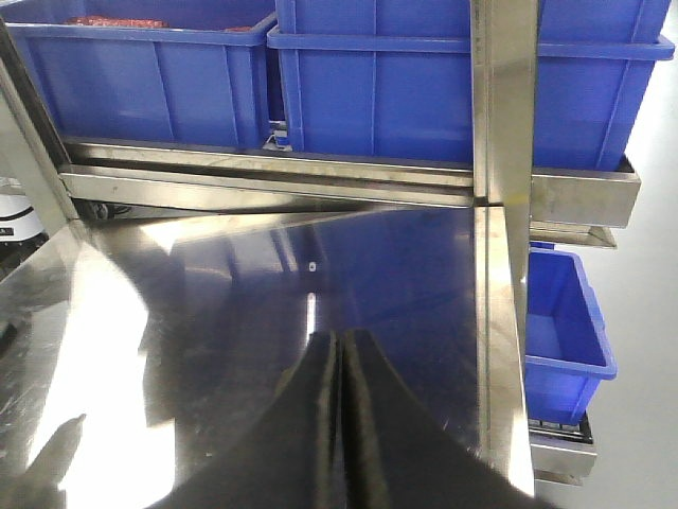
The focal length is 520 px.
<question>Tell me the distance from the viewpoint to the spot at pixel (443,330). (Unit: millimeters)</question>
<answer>Roughly 473 mm.</answer>
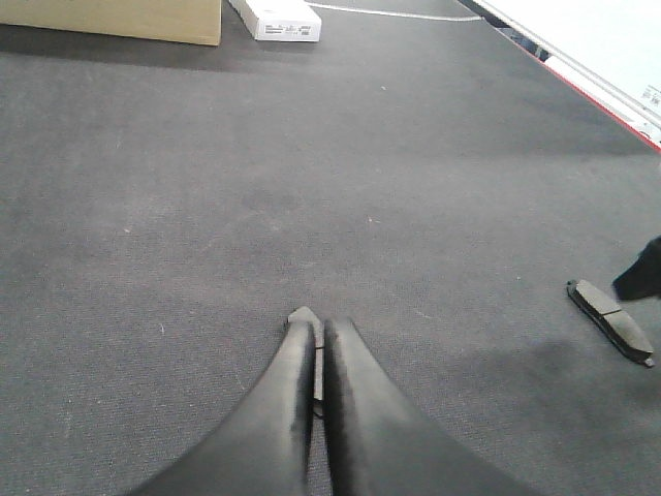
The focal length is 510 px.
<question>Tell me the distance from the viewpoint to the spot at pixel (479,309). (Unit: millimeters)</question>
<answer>Roughly 528 mm.</answer>
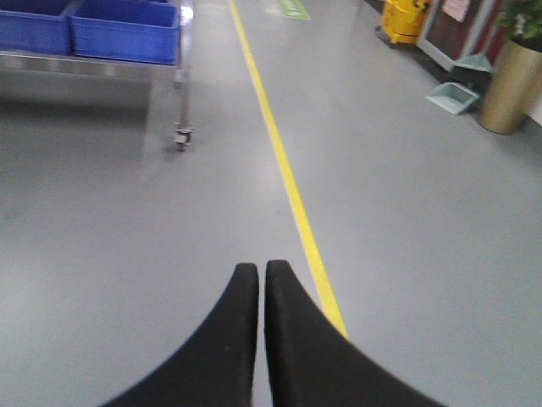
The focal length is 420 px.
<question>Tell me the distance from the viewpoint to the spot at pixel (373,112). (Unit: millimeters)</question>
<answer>Roughly 2609 mm.</answer>
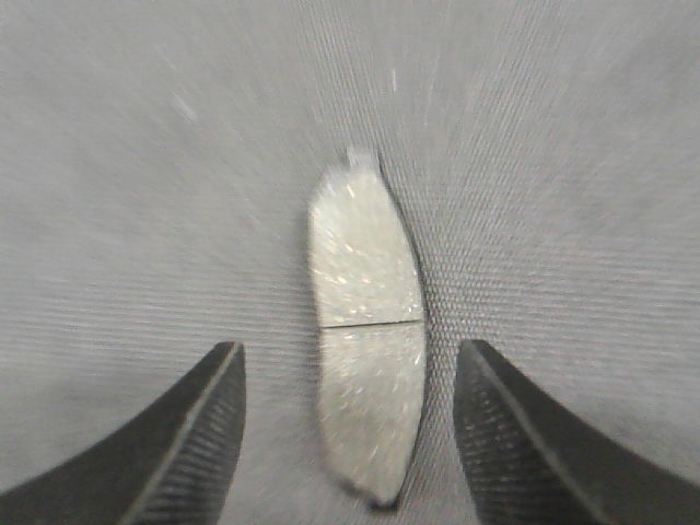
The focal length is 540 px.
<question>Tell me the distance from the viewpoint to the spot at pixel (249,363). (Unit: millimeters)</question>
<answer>Roughly 208 mm.</answer>
